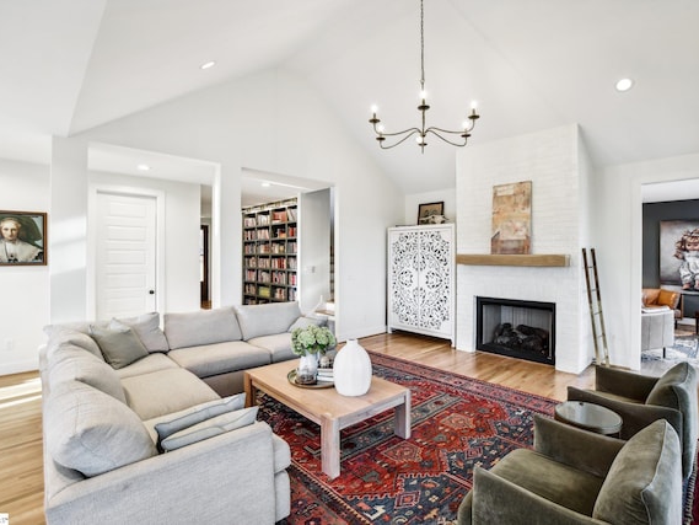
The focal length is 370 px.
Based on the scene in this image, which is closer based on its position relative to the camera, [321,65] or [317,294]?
[321,65]

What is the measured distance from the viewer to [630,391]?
2.44 meters

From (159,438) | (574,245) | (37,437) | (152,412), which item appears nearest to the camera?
(159,438)

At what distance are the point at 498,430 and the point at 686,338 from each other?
5259 mm

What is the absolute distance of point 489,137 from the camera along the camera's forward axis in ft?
15.7

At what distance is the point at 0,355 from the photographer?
14.2 ft

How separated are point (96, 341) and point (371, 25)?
13.4 feet

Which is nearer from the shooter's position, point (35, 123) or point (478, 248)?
point (35, 123)

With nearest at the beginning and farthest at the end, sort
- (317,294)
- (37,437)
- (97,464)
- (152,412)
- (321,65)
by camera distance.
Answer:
(97,464) → (152,412) → (37,437) → (321,65) → (317,294)

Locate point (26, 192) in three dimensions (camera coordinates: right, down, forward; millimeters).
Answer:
(-3743, -814, 4476)

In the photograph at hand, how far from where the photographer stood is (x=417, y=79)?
15.0 ft

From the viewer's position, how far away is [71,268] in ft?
12.0

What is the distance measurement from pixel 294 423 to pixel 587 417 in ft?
6.79

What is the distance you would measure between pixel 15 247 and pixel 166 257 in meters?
1.59

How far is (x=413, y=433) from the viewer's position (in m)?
2.78

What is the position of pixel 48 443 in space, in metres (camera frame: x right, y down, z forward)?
(-1.12, 0.67, 1.44)

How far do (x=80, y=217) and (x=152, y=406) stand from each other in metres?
2.30

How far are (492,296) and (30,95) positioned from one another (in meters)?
4.96

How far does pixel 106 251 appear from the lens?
200 inches

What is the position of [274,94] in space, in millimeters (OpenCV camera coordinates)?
(-979, -2221, 4930)

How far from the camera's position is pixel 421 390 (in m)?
3.66

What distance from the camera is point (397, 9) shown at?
149 inches
